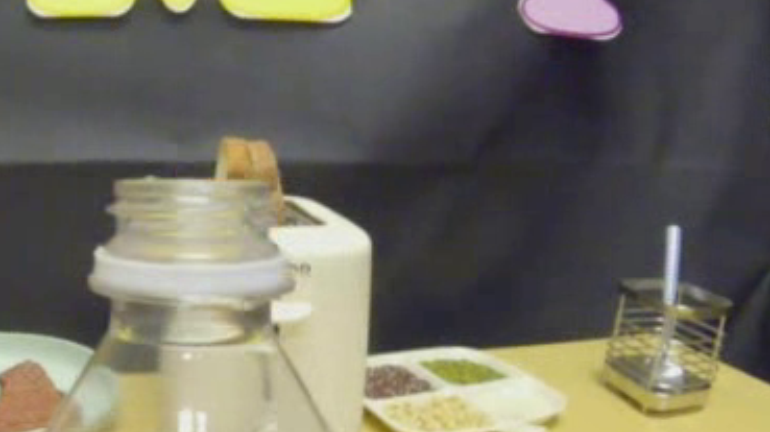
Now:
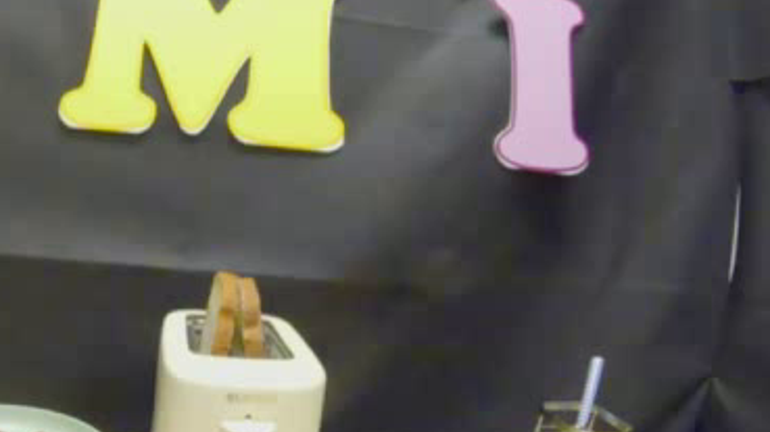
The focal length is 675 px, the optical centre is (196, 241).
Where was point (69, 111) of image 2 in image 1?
[40, 0]
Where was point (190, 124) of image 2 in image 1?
[177, 1]
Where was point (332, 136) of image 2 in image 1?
[338, 5]
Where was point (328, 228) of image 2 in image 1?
[345, 105]
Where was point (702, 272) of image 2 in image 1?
[751, 149]
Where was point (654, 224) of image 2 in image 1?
[696, 100]
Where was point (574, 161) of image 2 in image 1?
[606, 26]
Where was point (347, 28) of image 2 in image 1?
out of view
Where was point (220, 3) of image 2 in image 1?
out of view
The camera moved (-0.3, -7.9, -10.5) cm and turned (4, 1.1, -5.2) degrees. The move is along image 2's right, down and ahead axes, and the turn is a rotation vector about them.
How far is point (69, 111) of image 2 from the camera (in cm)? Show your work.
Same point in image 1: (40, 0)
Lens distortion: too large to triangulate
Depth by eye ≈ 74.9 cm
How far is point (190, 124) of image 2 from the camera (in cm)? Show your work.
Same point in image 1: (177, 1)
Lens distortion: too large to triangulate
Depth by eye ≈ 76.8 cm
